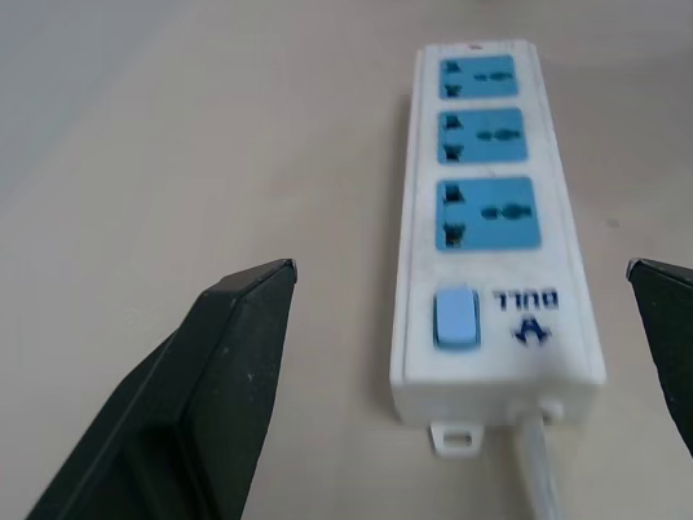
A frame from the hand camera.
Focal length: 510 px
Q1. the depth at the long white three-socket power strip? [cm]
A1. about 13.7 cm

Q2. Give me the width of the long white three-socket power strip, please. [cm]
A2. about 5.4 cm

